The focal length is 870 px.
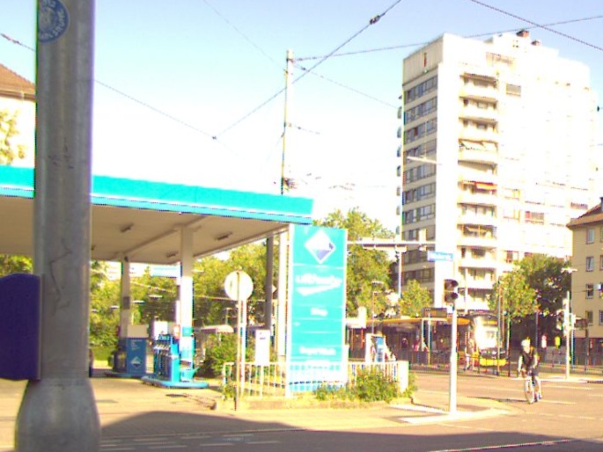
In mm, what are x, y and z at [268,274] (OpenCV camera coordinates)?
(-1204, 1868, 34515)

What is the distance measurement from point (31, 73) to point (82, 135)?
135 millimetres

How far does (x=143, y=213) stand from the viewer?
2586cm

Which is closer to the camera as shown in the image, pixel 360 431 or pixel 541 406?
pixel 360 431

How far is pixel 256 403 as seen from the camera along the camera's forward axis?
1811 cm

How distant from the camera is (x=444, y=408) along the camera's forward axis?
1803cm

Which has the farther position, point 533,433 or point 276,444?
point 533,433

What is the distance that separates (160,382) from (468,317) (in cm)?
2991

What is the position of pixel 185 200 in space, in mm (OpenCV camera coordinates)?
(-2920, -563, 23486)

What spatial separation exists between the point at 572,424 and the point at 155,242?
2215cm

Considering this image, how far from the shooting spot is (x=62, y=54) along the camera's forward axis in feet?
5.62

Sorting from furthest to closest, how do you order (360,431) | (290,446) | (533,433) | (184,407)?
(184,407) > (360,431) > (533,433) > (290,446)

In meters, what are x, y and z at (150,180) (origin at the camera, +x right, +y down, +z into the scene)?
(-3.75, -1.04, 23.21)

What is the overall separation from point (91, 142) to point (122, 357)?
31.7m

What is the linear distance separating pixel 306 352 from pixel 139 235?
13.2 meters

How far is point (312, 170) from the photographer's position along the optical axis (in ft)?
103

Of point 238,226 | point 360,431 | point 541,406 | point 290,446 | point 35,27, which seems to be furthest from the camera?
point 238,226

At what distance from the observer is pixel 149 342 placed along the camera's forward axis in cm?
2814

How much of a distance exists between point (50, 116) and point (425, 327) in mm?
49335

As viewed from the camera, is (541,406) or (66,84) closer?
(66,84)

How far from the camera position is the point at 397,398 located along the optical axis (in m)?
19.5

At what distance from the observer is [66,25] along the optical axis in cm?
177

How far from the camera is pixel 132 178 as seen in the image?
23031mm
